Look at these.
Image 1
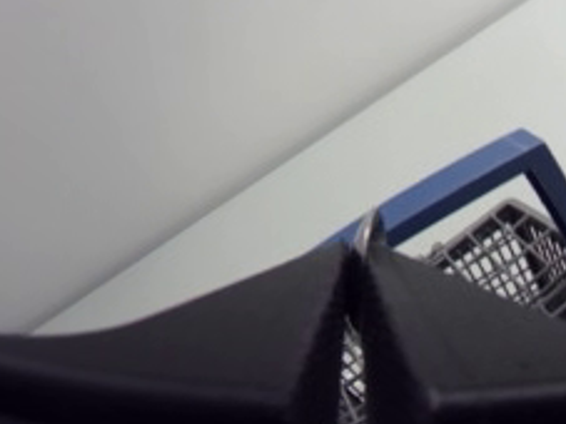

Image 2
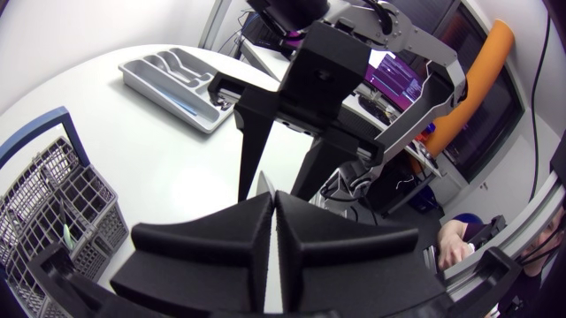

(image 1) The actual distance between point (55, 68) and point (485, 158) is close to 58.7 cm.
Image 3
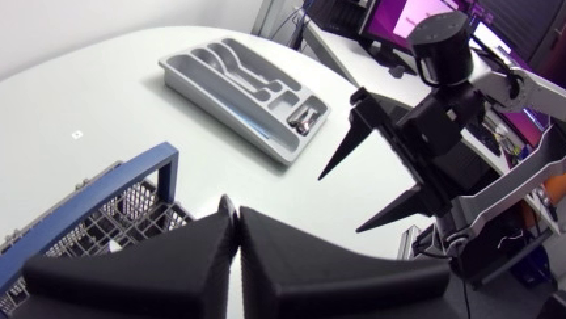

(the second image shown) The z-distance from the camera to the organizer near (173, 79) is 49.1 cm.
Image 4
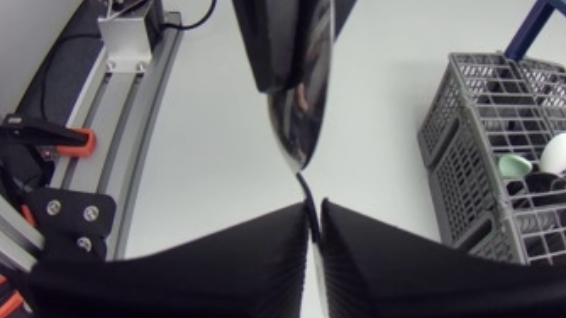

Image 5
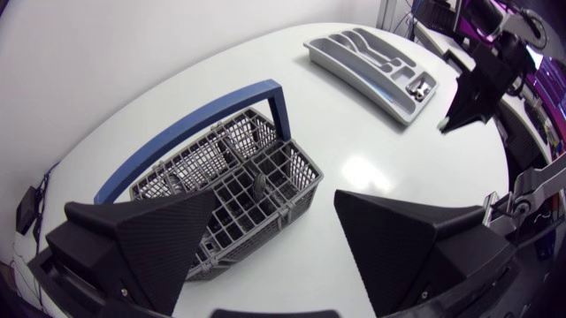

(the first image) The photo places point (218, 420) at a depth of 4.3 cm.
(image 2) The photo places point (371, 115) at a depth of 136.6 cm.
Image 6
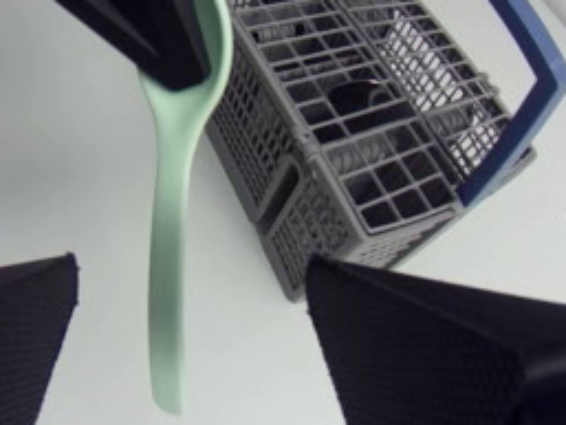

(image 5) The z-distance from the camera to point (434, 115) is 41.4 cm.
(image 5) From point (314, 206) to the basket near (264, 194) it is 14.1 cm.
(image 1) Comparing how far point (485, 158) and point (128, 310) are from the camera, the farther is point (128, 310).
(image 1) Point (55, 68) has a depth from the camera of 64.3 cm.
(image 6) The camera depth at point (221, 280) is 32.6 cm.
